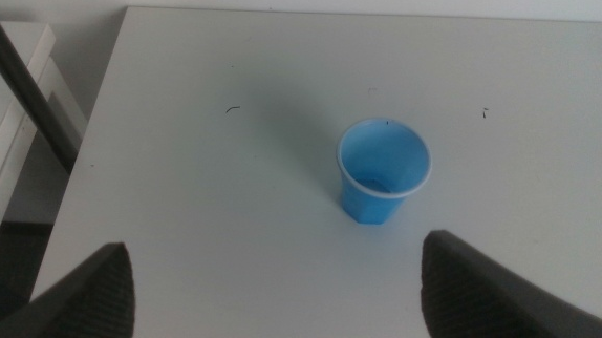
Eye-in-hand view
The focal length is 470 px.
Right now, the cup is 32.0 centimetres from the gripper tips.
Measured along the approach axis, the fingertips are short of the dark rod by 25.8 centimetres.
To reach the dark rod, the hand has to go left.
